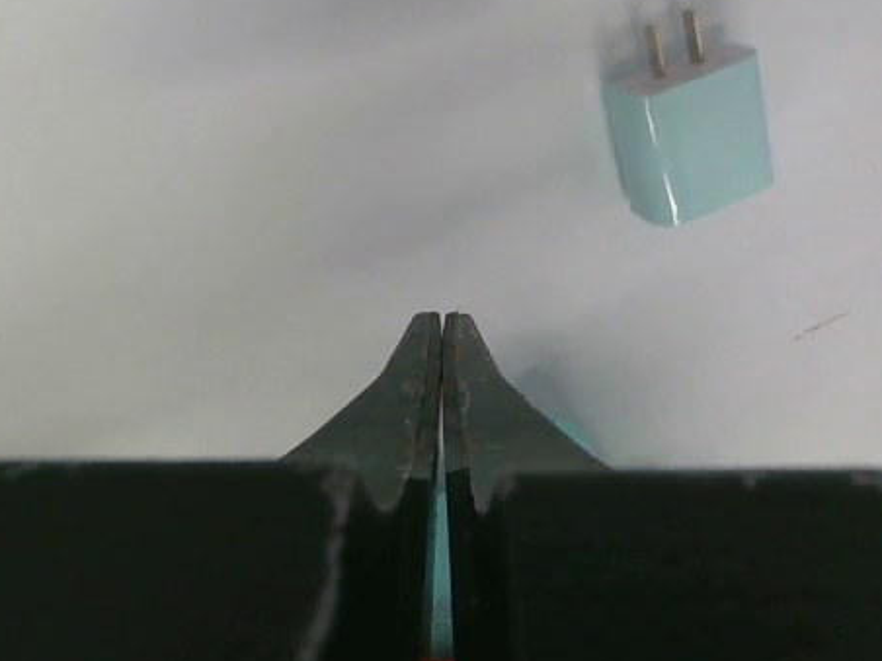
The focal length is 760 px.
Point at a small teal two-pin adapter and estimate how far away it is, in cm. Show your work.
Location: (687, 123)
Edge pixels: (612, 131), (761, 102)
Size in pixels = √((761 − 612)² + (131 − 102)²) = 152 px
True size ≈ 4.2 cm
Distance from the camera = focal length × true size / size in pixels = 760 × 4.2 / 152 = 21.0 cm
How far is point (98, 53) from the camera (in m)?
0.188
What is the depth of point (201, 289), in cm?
21.8
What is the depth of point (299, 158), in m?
0.211
